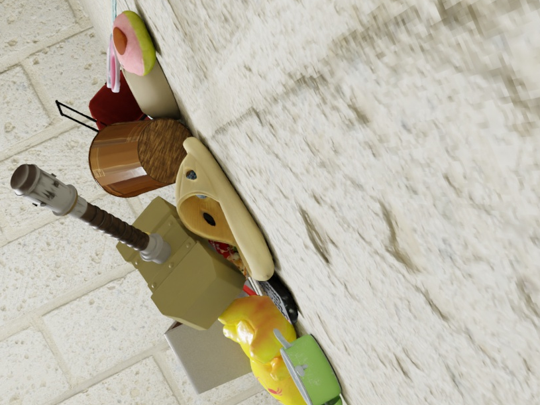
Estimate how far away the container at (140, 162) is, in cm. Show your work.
Edges: (88, 155), (186, 155)
True size parallel to the image plane ≈ 15.8 cm
Apparent size = 186 - 88 = 98 px
Focal length ≈ 610 px
Depth = focal length × true size / apparent size = 610 × 15.8 / 98 = 98.3 cm
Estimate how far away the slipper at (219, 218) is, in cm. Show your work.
Edges: (183, 140), (270, 278)
True size parallel to the image plane ≈ 21.5 cm
Apparent size = √((270 - 183)² + (278 - 140)²) = 163 px
Depth = focal length × true size / apparent size = 610 × 21.5 / 163 = 80.5 cm
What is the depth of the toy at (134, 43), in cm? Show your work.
Edges: (124, 11), (142, 75)
True size parallel to the image plane ≈ 9.5 cm
Apparent size = √((142 - 124)² + (75 - 11)²) = 66 px
Depth = focal length × true size / apparent size = 610 × 9.5 / 66 = 87.8 cm
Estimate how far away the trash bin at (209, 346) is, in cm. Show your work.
Edges: (167, 343), (256, 293)
True size parallel to the image plane ≈ 18.2 cm
Apparent size = √((256 - 167)² + (343 - 293)²) = 102 px
Depth = focal length × true size / apparent size = 610 × 18.2 / 102 = 108.8 cm
